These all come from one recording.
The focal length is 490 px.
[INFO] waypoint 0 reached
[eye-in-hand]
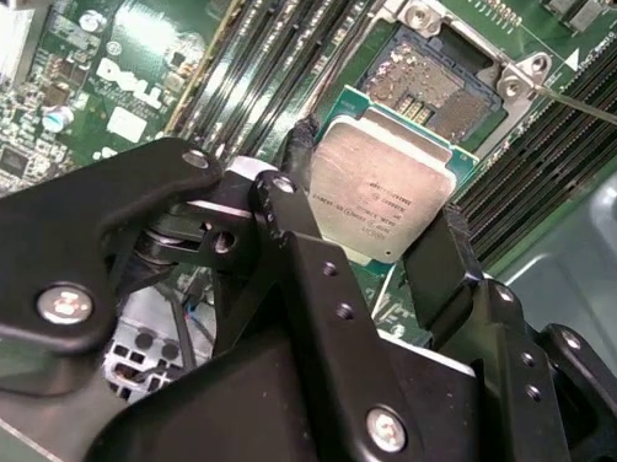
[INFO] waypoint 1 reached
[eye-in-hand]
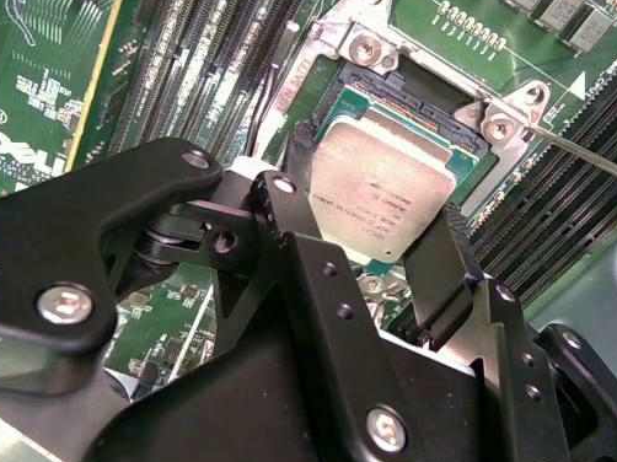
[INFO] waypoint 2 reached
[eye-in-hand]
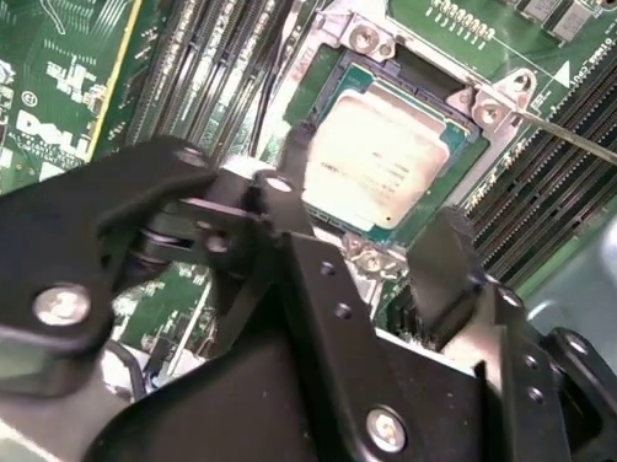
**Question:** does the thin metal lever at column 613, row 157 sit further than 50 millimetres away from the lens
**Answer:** Yep

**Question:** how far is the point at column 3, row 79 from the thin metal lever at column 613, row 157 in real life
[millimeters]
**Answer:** Around 183 millimetres

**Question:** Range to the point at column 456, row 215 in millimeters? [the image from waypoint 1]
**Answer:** Around 145 millimetres

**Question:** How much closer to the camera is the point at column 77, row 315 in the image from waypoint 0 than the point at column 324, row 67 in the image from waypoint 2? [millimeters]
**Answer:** 90 millimetres

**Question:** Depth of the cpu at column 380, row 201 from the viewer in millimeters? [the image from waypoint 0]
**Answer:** Around 145 millimetres

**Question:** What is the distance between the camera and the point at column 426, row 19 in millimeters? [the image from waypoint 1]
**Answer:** Around 129 millimetres

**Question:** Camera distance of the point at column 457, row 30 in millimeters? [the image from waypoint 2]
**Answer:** Around 142 millimetres

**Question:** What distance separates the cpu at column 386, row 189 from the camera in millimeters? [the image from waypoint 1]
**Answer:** Around 142 millimetres

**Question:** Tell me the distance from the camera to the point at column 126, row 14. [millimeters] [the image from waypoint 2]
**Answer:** Around 150 millimetres

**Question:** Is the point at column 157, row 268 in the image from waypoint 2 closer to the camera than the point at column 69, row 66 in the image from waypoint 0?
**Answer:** Yep

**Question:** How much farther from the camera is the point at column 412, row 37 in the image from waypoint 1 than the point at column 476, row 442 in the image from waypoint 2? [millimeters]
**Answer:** 56 millimetres

